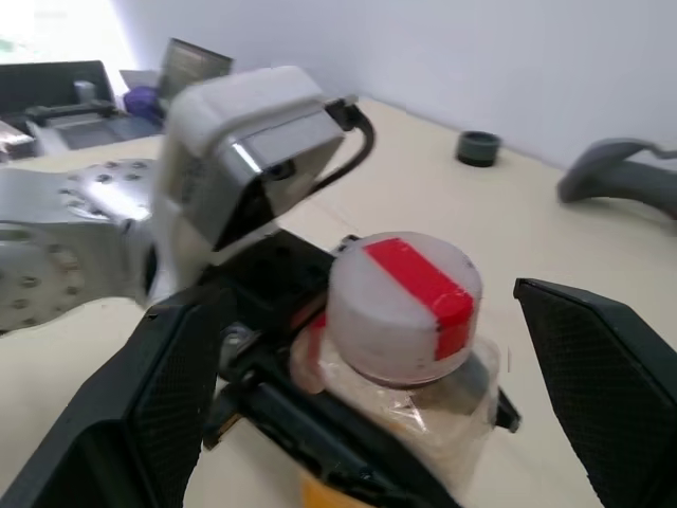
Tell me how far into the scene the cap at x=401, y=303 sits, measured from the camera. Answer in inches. About 3.9 inches.
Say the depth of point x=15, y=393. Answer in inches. About 10.7 inches.
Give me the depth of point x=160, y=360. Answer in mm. About 65 millimetres.
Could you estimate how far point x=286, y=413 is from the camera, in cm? About 12.4 centimetres.
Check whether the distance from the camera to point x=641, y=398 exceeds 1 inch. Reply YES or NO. YES.
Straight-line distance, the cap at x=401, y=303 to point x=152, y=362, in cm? About 5.6 centimetres.
